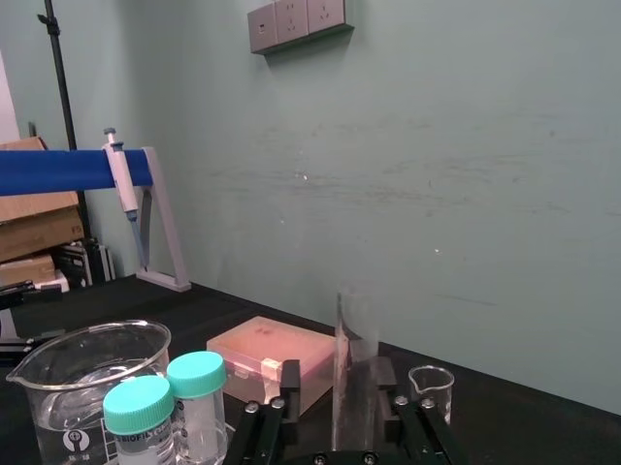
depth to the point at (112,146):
25.5 inches
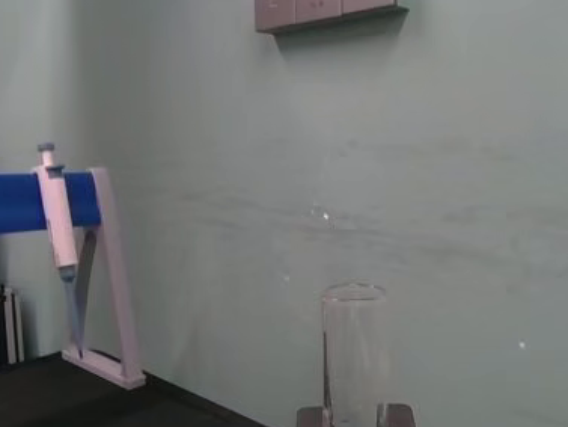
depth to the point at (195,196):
45.8 inches
